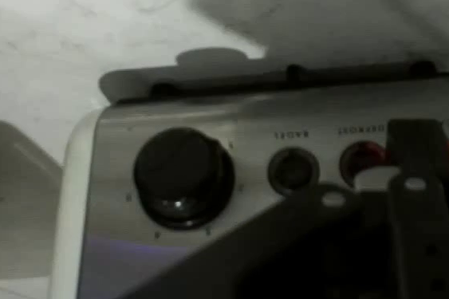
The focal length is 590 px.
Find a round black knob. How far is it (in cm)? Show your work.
Location: (181, 177)
Endpoints: (163, 130), (204, 223)
Span in the image = sqrt((204 - 163)^2 + (223 - 130)^2) = 102 px
Real span ≈ 3.1 cm
Depth = focal length * real span / span in the image = 590 * 3.1 / 102 = 17.9 cm
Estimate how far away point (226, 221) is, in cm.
18.2
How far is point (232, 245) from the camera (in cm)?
10.5
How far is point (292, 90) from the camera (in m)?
0.21
